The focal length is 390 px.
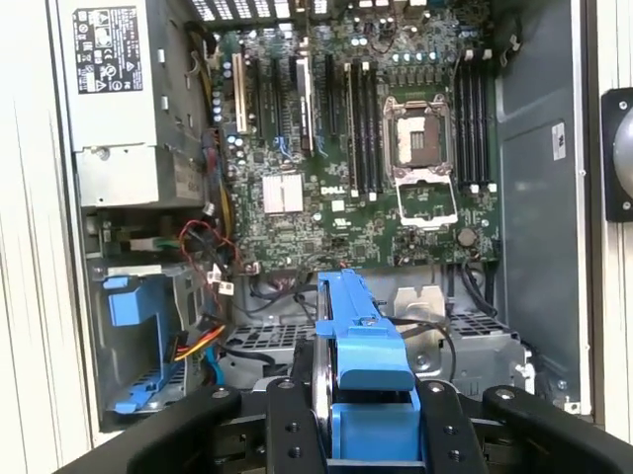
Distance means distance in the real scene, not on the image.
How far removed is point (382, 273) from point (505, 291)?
14.6 centimetres

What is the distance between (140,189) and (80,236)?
0.210 ft

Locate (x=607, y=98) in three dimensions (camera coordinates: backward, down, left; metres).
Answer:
(-0.461, -0.170, -0.348)

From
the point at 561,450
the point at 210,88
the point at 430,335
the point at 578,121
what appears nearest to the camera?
the point at 561,450

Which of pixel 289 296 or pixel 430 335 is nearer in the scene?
pixel 430 335

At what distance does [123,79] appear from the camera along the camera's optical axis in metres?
0.296

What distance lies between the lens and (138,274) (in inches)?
12.47

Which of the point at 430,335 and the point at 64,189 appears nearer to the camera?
the point at 64,189

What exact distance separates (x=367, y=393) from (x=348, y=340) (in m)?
0.014

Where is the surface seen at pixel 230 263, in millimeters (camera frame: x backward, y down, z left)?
(-420, 26, 95)

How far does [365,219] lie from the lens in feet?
1.477

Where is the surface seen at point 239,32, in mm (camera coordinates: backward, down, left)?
(-435, -235, 89)

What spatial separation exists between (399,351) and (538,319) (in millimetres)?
349

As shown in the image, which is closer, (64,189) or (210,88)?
(64,189)

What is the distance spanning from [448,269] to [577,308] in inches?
6.62

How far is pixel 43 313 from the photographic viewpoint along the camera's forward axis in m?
0.306

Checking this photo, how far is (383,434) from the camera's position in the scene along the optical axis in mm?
89

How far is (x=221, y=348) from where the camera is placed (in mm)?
383

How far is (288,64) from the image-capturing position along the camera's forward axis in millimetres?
438

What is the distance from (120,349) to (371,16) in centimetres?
43.5

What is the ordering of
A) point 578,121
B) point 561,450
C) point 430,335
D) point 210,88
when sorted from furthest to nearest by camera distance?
1. point 210,88
2. point 430,335
3. point 578,121
4. point 561,450

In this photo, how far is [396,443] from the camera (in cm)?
8.9

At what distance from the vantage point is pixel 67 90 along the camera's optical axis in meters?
0.296
